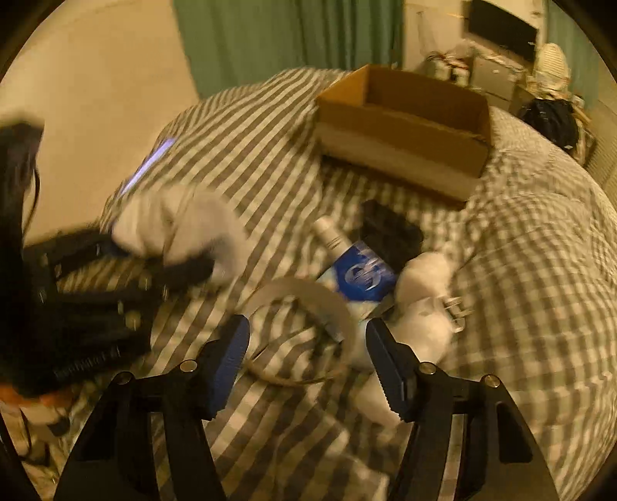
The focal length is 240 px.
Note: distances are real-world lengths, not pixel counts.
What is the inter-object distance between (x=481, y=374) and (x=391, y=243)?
143 mm

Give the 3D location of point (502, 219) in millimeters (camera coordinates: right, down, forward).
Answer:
(226, -45, 206)

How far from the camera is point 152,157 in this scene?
32.0 centimetres

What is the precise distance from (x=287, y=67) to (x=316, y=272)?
191.1 centimetres

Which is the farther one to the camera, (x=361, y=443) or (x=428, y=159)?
(x=428, y=159)

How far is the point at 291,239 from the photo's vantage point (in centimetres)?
23.5

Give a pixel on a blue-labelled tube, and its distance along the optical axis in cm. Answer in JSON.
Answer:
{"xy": [355, 266], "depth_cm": 19.9}

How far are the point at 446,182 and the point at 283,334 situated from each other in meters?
0.24

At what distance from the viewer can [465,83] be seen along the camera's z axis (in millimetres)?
1130

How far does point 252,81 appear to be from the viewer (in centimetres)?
107.7

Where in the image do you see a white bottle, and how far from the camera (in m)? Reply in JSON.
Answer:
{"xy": [331, 236], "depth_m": 0.239}

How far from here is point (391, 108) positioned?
354 mm

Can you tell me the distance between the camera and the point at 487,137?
0.635 feet

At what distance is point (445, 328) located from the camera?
0.461 ft

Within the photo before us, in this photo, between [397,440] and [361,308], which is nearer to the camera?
[397,440]

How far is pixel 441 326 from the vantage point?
0.460 ft

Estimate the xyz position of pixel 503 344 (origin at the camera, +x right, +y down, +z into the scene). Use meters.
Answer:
(0.125, 0.055, 0.107)

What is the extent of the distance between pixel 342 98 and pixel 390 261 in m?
0.25

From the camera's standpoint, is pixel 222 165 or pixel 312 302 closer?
pixel 312 302
